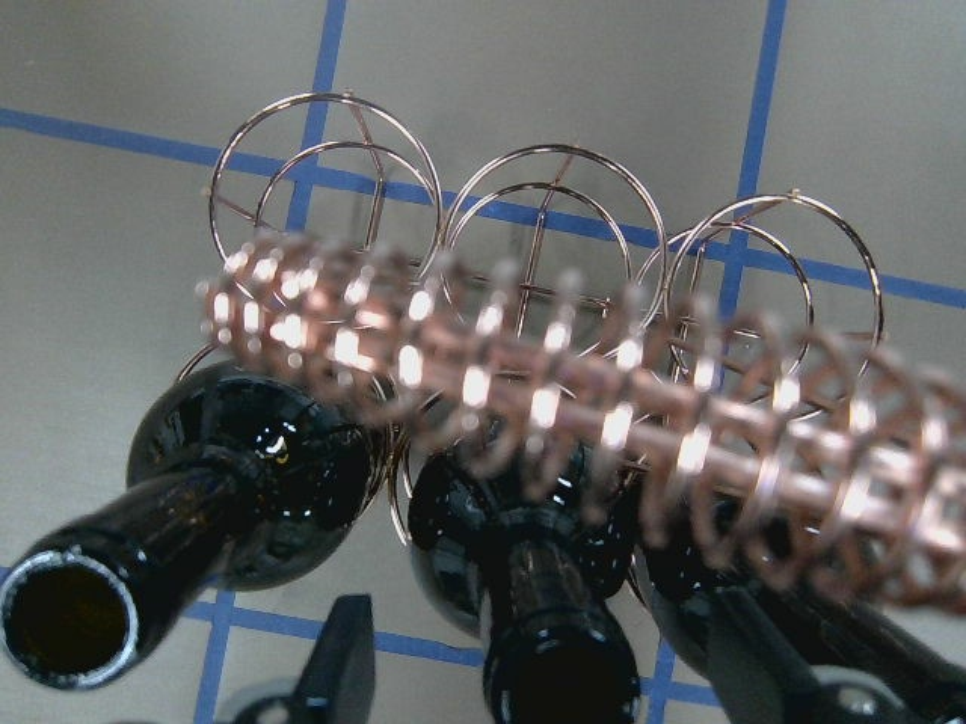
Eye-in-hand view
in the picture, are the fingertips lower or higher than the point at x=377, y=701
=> higher
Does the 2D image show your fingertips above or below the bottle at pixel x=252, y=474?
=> below
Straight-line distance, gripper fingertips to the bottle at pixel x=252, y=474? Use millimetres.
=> 83 millimetres
